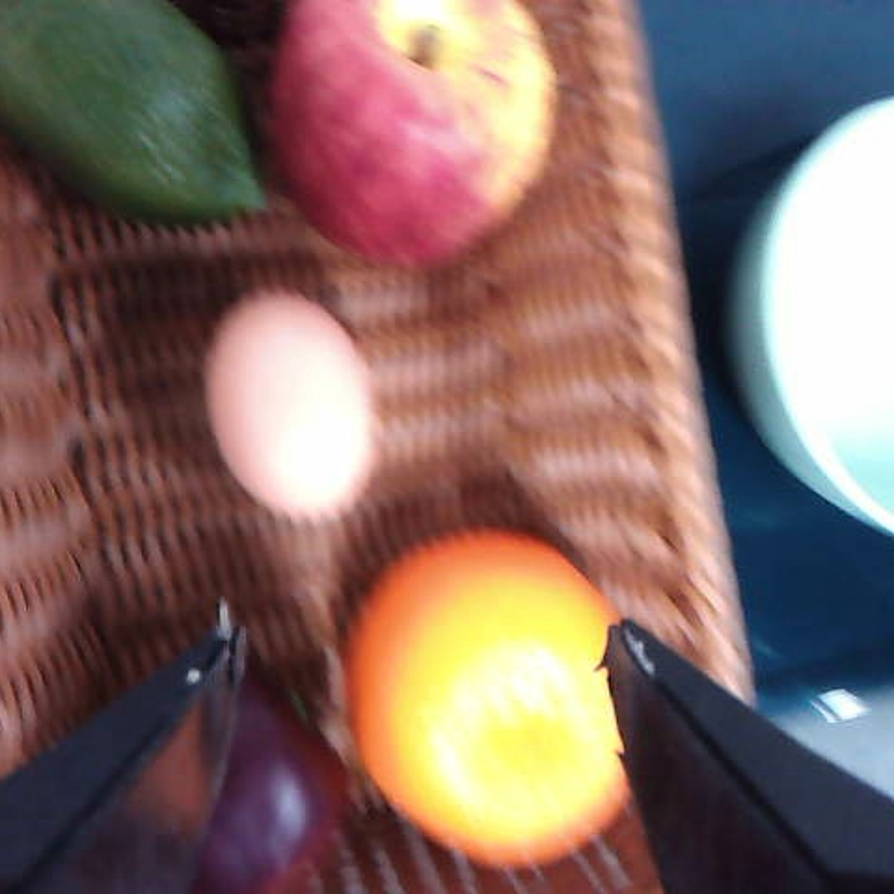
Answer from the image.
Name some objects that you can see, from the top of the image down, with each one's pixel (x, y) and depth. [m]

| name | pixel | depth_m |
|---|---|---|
| red apple | [405, 131] | 0.193 |
| brown egg | [289, 393] | 0.213 |
| orange fruit | [479, 708] | 0.204 |
| purple eggplant | [282, 801] | 0.194 |

